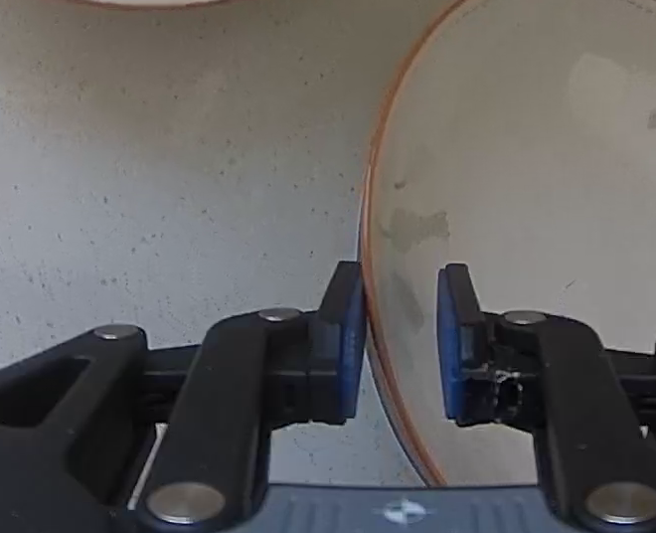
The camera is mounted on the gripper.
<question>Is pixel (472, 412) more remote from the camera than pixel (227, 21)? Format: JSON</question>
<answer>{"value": false}</answer>
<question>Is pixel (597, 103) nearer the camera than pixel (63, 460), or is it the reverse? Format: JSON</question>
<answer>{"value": "pixel (63, 460)"}</answer>
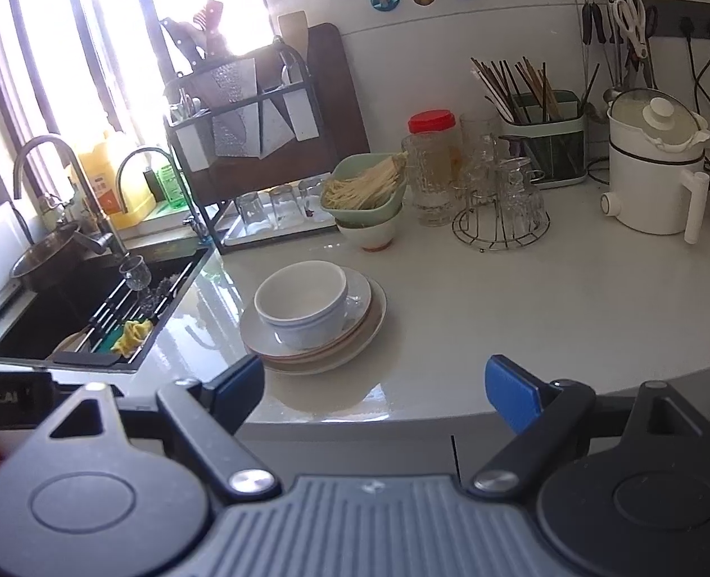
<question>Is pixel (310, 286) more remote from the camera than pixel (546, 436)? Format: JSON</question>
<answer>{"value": true}</answer>
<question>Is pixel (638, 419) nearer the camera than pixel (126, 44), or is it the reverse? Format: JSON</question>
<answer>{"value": "pixel (638, 419)"}</answer>
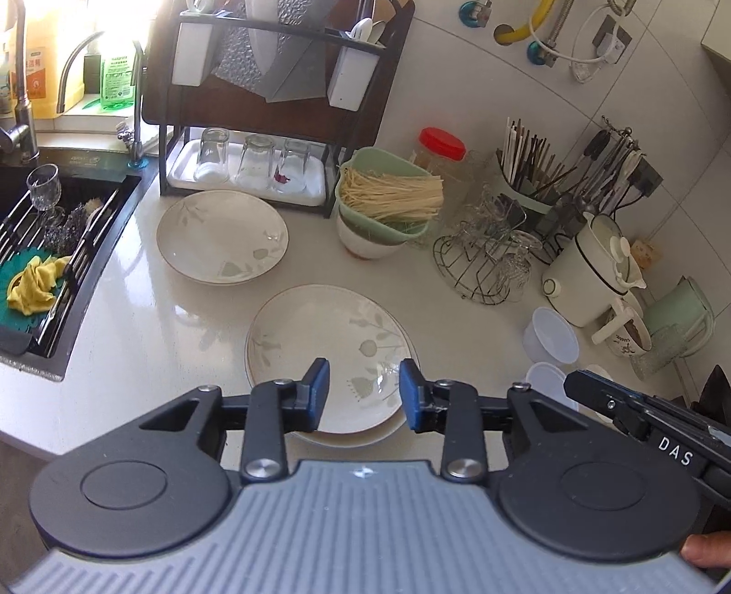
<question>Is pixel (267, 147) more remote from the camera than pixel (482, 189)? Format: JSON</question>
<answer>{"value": false}</answer>
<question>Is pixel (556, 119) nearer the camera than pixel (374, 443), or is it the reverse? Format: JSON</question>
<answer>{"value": "pixel (374, 443)"}</answer>
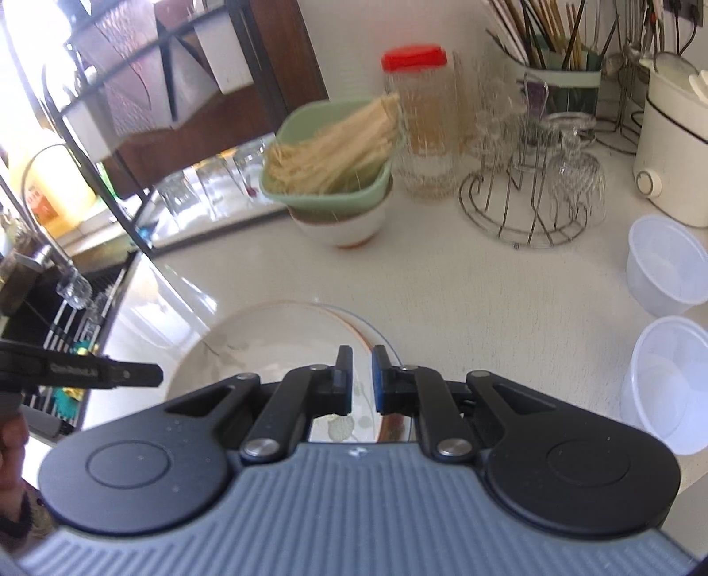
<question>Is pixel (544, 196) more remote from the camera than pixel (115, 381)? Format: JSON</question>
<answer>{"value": true}</answer>
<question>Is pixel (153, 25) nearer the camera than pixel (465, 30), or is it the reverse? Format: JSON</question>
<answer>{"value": "pixel (153, 25)"}</answer>
